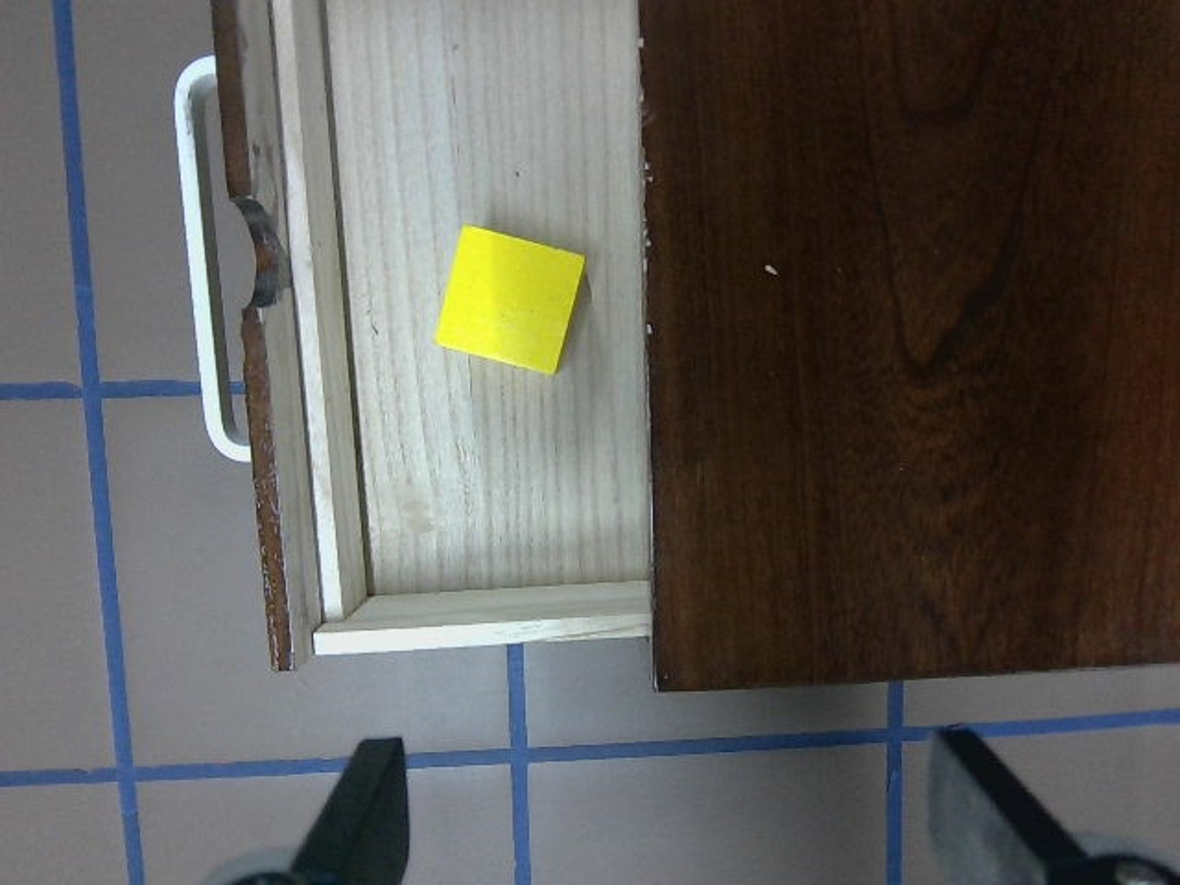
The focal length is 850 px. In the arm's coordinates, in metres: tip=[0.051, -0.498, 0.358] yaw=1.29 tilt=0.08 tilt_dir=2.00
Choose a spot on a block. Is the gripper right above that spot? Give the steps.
Block: pixel (509, 299)
Going straight down, the gripper lands at: (595, 535)
Gap right in the image: about -0.036 m
Gap up in the image: about 0.105 m
Image right, in the arm's axes = (cos(yaw), sin(yaw)) = (cos(1.29), sin(1.29)) = (0.277, 0.961)
Image up, in the arm's axes = (-sin(yaw), cos(yaw)) = (-0.961, 0.277)
Move = gap right * image right + gap up * image up = -0.036 * (0.277, 0.961) + 0.105 * (-0.961, 0.277) = (-0.111, -0.006) m
New position = tip + move = (0.051, -0.498) + (-0.111, -0.006) = (-0.060, -0.504) m
Distance to move = sqrt((-0.111)^2 + (-0.006)^2) = 0.111 m
Lined up (within 0.02 m)? 0.111 >= 0.02, so no
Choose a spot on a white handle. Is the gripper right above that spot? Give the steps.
White handle: pixel (198, 78)
Going straight down, the gripper lands at: (595, 535)
Gap right in the image: about -0.159 m
Gap up in the image: about 0.198 m
Image right, in the arm's axes = (cos(yaw), sin(yaw)) = (cos(1.29), sin(1.29)) = (0.277, 0.961)
Image up, in the arm's axes = (-sin(yaw), cos(yaw)) = (-0.961, 0.277)
Move = gap right * image right + gap up * image up = -0.159 * (0.277, 0.961) + 0.198 * (-0.961, 0.277) = (-0.234, -0.098) m
New position = tip + move = (0.051, -0.498) + (-0.234, -0.098) = (-0.183, -0.596) m
Distance to move = sqrt((-0.234)^2 + (-0.098)^2) = 0.254 m
Lined up (within 0.02 m)? 0.254 >= 0.02, so no
